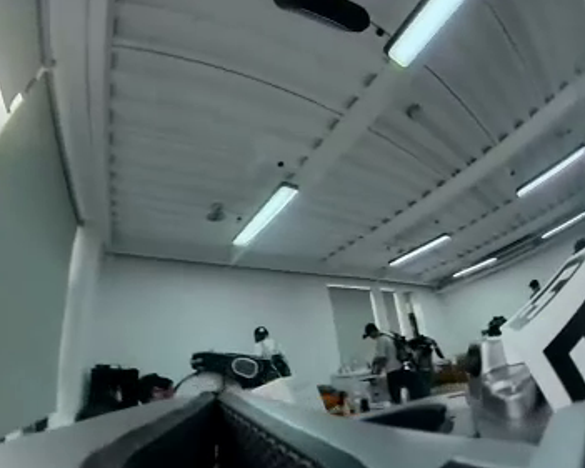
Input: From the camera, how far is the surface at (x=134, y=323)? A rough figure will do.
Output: 273 centimetres
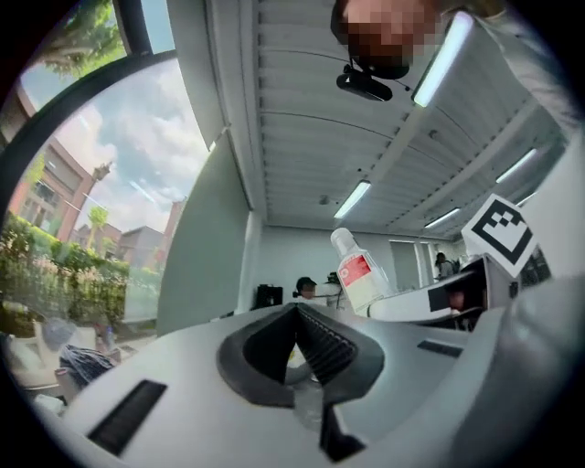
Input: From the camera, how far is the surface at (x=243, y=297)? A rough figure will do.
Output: 217 centimetres
